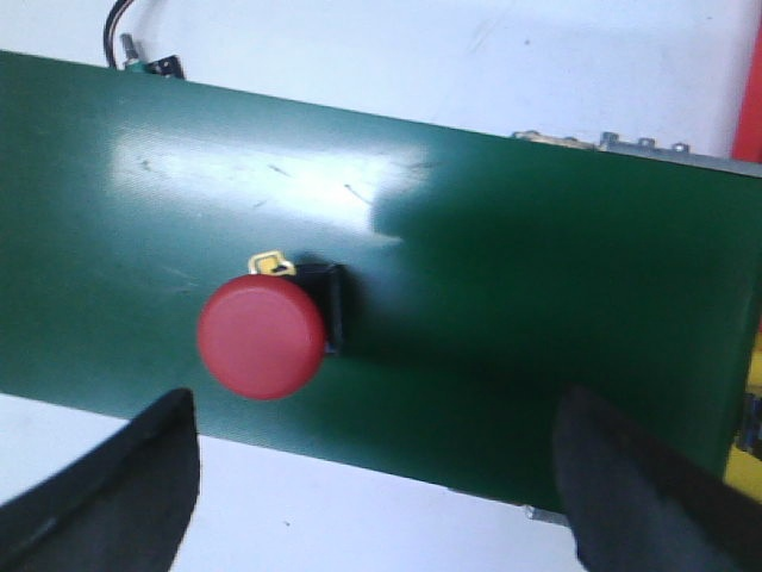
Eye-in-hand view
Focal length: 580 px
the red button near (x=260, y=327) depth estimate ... 159 millimetres
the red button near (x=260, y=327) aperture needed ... 35 millimetres
